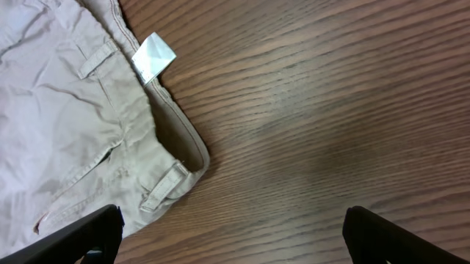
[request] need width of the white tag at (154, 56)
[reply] about 1.6 inches
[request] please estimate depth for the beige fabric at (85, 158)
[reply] about 10.5 inches
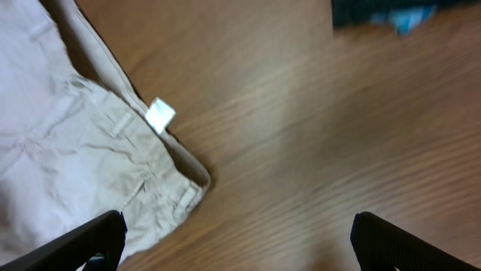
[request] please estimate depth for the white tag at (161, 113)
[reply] about 14.7 inches
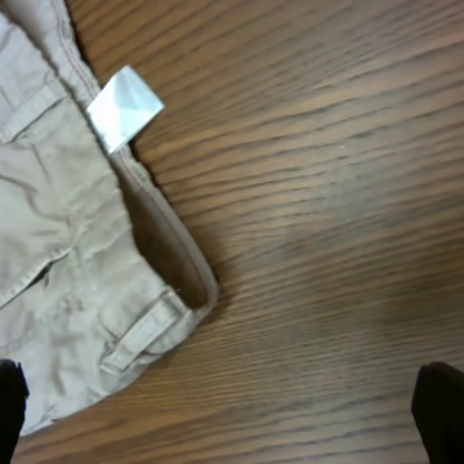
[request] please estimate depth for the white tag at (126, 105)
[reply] about 9.9 inches
